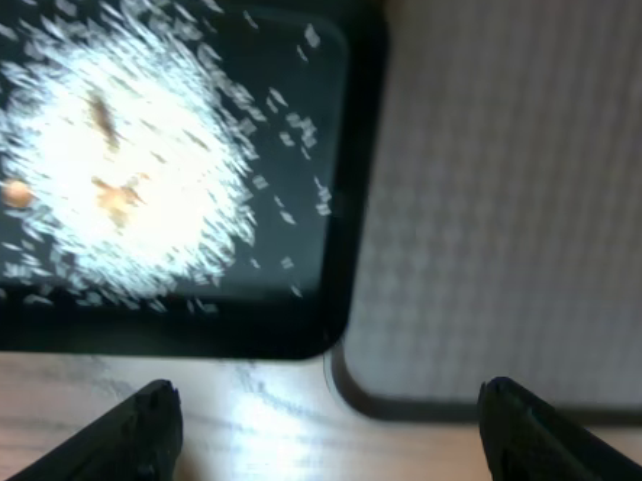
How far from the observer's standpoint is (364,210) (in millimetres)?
236

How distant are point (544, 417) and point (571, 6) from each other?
0.285 m

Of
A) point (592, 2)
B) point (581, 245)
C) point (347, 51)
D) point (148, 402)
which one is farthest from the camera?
point (581, 245)

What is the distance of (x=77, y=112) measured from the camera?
23.5 centimetres

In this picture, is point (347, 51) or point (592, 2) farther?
point (592, 2)

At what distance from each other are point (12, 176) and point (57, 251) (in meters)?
0.043

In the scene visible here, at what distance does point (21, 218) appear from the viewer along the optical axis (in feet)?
0.792

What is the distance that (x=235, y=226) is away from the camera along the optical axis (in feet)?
0.862

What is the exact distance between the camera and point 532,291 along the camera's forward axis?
0.308m

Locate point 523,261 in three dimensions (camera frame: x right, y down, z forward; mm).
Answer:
(131, 14, 302)

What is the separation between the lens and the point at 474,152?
0.281 meters

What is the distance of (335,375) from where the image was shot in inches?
11.18

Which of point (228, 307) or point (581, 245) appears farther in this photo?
point (581, 245)

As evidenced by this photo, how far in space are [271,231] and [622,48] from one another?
24.3cm

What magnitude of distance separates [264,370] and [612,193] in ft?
0.825

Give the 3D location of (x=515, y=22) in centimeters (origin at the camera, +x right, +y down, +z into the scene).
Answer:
(11.3, -12.7, 26.9)

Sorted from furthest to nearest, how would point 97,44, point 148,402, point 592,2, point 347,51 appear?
point 592,2
point 347,51
point 97,44
point 148,402

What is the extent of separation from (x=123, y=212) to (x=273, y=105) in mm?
97

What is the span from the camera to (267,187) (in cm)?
26.2

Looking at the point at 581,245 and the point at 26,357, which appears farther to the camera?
the point at 581,245

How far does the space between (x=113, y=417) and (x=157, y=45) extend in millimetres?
210

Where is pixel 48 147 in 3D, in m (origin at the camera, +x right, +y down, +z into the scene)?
(-0.137, -0.047, 0.236)

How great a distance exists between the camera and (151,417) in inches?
3.36
